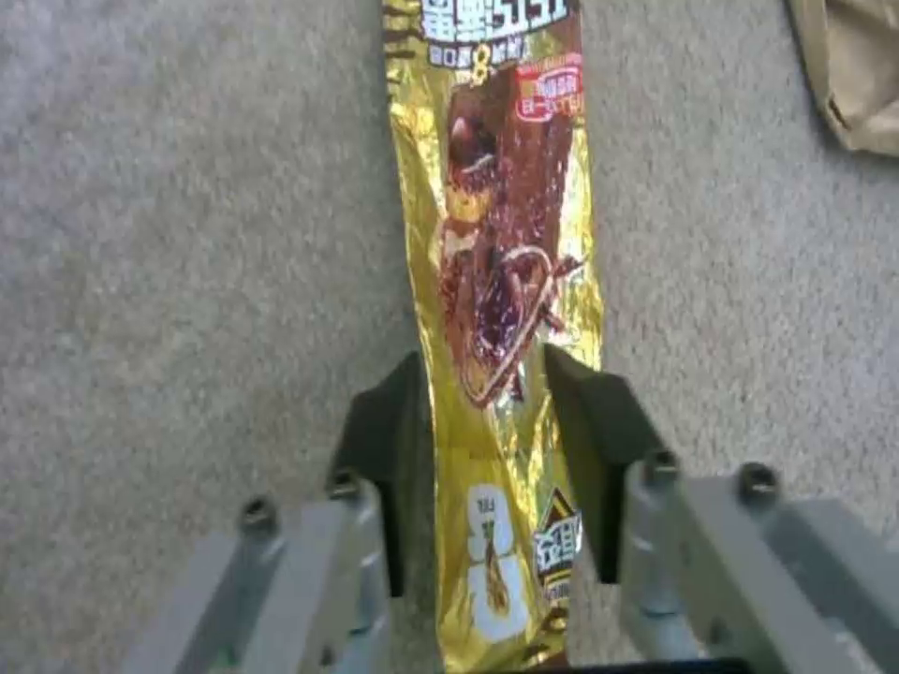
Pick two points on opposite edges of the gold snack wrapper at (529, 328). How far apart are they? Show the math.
Physical span ~ 6.1 cm
Endpoints: (419, 337), (601, 323)
Apparent span = sqrt((601 - 419)**2 + (337 - 323)**2) = 183 px
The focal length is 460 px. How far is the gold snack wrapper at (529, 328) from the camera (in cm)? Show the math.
Depth = focal length * physical span / apparent span = 460 * 6.1 / 183 = 15.3 cm
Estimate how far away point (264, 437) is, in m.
0.137
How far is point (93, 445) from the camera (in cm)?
12.7
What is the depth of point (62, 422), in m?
0.126
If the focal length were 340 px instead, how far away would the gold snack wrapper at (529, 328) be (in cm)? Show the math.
Depth = focal length * physical span / apparent span = 340 * 6.1 / 183 = 11.3 cm
